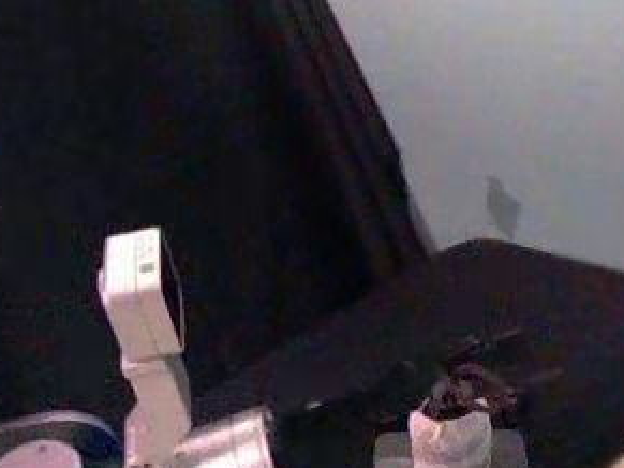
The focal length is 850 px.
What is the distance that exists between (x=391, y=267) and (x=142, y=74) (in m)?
0.389

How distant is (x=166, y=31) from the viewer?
97.1 cm

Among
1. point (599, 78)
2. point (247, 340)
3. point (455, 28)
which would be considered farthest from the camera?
point (247, 340)

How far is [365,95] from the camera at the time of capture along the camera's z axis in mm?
1039

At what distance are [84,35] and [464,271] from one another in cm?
48.4

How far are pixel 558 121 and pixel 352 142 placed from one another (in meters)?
0.359

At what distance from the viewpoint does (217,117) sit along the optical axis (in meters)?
1.002

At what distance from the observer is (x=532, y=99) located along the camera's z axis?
0.755 meters

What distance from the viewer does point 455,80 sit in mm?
857

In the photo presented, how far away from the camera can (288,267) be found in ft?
3.446

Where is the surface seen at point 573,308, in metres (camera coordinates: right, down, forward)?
(0.232, 0.066, 0.730)

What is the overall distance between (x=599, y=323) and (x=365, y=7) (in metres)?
0.454

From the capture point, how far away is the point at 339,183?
1059mm

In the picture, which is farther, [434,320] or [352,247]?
[352,247]

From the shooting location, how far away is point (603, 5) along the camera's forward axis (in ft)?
2.004

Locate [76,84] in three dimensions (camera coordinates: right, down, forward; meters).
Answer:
(-0.251, -0.162, 0.936)

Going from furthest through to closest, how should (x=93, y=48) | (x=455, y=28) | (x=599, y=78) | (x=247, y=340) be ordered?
(x=247, y=340) > (x=93, y=48) > (x=455, y=28) > (x=599, y=78)

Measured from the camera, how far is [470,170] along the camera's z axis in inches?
36.43

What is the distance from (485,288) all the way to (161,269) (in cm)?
55.1

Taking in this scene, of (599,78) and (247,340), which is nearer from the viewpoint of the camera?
(599,78)

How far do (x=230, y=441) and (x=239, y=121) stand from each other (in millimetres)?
627

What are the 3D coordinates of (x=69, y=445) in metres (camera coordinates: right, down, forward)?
(-0.120, 0.106, 0.447)

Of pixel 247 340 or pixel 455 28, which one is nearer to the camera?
pixel 455 28
